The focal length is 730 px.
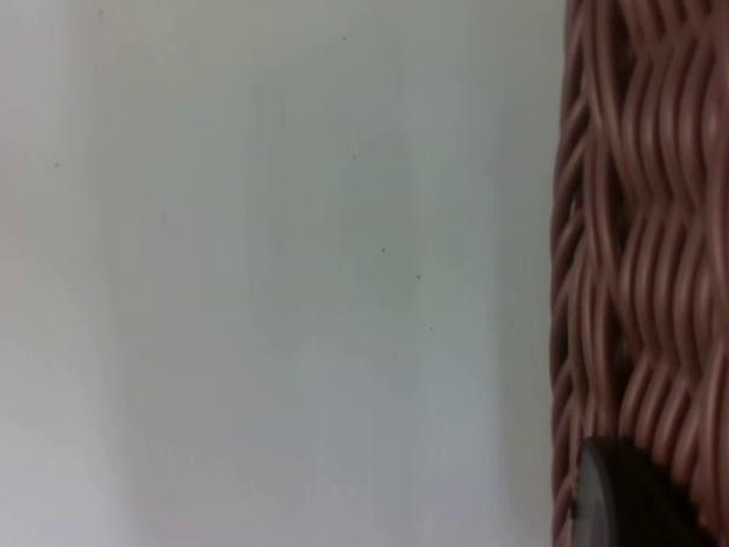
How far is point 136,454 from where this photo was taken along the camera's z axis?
207 mm

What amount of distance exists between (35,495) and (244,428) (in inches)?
2.29

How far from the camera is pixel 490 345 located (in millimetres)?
253

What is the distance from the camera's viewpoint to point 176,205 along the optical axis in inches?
8.11

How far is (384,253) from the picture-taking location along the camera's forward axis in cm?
23.3

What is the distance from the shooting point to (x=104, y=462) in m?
0.204

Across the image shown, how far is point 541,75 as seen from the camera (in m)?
0.250

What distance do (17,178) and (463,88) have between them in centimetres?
13.5

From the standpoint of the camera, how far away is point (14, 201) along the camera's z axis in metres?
0.190

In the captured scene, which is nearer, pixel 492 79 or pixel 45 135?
pixel 45 135

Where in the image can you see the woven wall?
[649,249]

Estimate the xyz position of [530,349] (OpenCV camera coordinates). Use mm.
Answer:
(59, 27, 260)

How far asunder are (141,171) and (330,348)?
0.077 m

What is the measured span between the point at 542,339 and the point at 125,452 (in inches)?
5.70

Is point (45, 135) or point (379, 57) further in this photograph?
point (379, 57)

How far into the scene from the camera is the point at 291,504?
22.8 cm

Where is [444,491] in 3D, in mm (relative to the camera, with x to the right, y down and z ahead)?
(28, 75, 252)

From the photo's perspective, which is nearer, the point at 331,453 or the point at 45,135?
the point at 45,135
